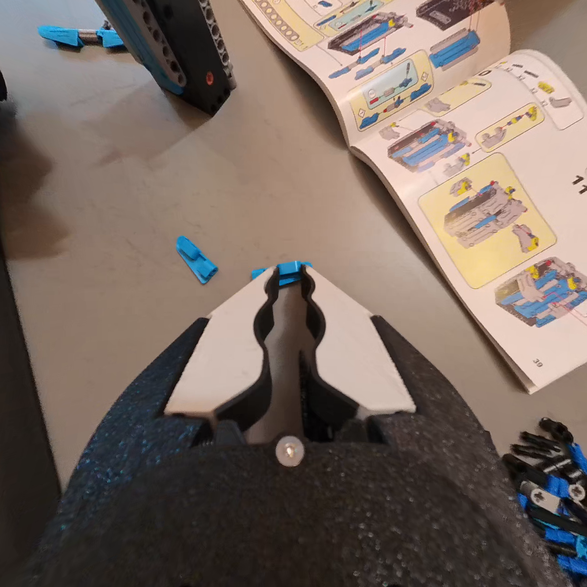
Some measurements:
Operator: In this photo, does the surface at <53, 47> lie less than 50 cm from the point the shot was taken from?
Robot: Yes.
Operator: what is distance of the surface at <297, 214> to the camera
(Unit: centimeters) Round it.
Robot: 17 cm.
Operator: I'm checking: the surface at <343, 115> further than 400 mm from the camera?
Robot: No.
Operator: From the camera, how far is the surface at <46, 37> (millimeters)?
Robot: 208 mm.
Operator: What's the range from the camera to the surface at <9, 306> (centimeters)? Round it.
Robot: 17 cm.
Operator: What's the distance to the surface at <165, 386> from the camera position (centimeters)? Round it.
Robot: 7 cm.
